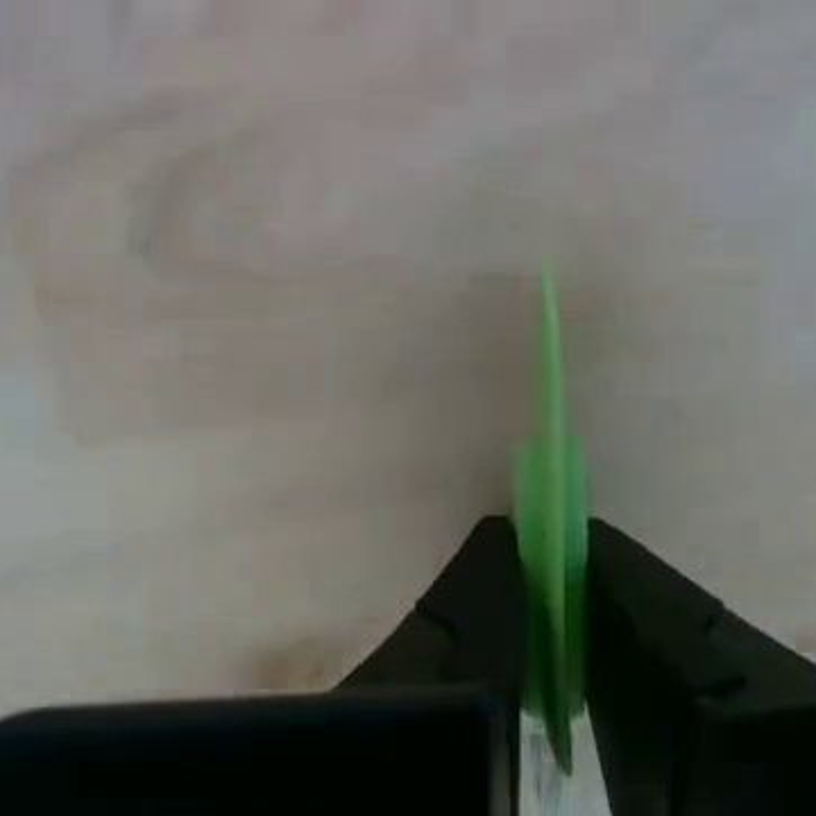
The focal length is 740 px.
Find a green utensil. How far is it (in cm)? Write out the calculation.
Pixel: (551, 524)
Endpoints: (513, 517), (585, 517)
Apparent span = 585 - 513 = 72 px
Physical span ≈ 1.0 cm
Depth = focal length · physical span / apparent span = 740 · 1.0 / 72 = 10.3 cm
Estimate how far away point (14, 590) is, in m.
0.112
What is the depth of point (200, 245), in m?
0.104
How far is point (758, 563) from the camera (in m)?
0.110
